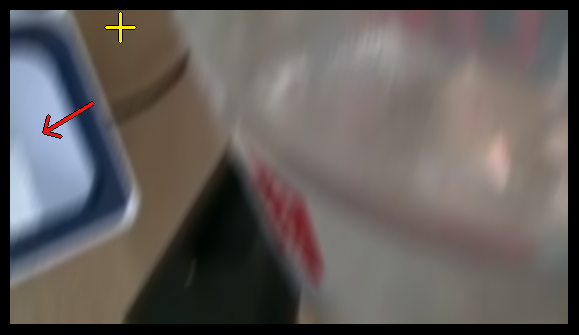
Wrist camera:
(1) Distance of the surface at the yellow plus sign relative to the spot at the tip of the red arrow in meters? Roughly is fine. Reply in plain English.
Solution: It's about 0.14 meters.
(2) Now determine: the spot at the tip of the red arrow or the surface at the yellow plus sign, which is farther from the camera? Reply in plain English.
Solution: The surface at the yellow plus sign, by depth.
